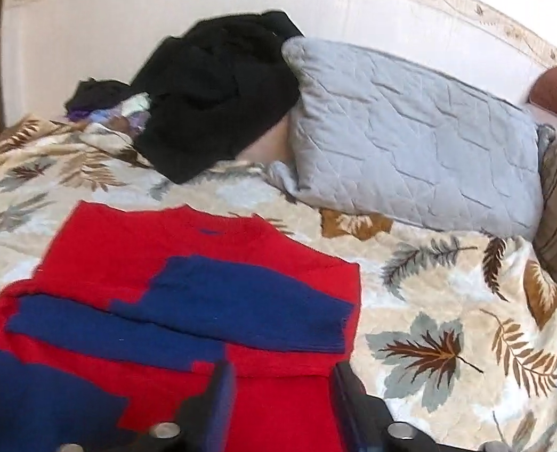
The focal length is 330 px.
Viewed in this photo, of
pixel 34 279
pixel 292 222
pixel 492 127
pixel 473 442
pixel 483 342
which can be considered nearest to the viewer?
pixel 473 442

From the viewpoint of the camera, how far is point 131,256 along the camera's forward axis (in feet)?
1.196

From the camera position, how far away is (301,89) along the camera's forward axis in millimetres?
579

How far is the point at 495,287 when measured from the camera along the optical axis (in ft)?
1.516

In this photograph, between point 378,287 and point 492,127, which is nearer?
point 378,287

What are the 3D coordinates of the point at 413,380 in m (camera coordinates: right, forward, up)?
(0.143, 0.294, -0.157)

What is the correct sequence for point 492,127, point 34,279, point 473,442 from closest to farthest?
1. point 473,442
2. point 34,279
3. point 492,127

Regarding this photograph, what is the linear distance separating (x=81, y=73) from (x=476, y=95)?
1186 mm

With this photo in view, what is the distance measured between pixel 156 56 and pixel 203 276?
727 millimetres

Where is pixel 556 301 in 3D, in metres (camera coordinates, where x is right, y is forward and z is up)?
(0.476, 0.399, -0.103)

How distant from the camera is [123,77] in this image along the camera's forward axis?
3.038 ft

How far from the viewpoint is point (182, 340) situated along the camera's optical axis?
0.283 meters

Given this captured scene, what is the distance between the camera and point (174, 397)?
0.744 ft

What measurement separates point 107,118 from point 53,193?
1.003 feet

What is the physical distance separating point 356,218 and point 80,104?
0.838 m

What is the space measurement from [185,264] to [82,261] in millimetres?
131

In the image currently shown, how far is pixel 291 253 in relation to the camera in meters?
0.424

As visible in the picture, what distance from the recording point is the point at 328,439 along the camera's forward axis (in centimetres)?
22.1

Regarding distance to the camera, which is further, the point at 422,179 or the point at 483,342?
the point at 422,179

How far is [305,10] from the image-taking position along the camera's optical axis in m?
0.783

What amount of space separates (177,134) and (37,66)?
0.909 meters

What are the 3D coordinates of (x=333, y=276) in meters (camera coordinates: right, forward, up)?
(0.067, 0.386, -0.060)

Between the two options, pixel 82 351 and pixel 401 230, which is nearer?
pixel 82 351
